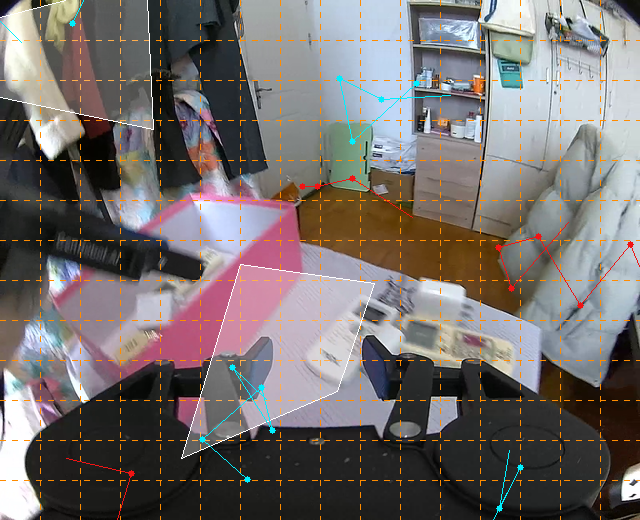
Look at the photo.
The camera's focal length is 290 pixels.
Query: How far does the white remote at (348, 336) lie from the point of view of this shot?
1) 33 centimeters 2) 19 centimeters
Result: 1
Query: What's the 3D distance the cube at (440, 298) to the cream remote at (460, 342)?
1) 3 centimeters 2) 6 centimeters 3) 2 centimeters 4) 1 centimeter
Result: 2
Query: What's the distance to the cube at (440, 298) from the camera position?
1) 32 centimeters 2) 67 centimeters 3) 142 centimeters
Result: 1
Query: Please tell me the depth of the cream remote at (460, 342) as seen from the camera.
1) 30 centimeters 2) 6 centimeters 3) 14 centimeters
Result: 1
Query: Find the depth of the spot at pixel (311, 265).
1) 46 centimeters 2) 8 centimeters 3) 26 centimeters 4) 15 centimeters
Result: 1
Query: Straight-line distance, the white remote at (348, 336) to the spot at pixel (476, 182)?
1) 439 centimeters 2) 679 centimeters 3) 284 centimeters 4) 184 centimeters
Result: 4
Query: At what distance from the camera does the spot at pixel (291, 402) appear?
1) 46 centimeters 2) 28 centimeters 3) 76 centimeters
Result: 2
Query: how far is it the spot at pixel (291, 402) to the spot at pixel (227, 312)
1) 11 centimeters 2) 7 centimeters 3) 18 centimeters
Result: 1
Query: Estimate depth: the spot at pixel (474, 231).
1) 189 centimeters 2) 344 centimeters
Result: 1
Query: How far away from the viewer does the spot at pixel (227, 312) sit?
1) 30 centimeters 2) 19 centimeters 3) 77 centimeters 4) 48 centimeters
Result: 1
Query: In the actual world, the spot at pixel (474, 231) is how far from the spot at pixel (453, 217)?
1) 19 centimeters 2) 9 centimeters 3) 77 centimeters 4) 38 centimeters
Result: 1
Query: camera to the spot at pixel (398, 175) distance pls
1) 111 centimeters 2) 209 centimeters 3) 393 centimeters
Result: 2
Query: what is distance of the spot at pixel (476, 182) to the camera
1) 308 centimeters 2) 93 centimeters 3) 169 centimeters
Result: 3
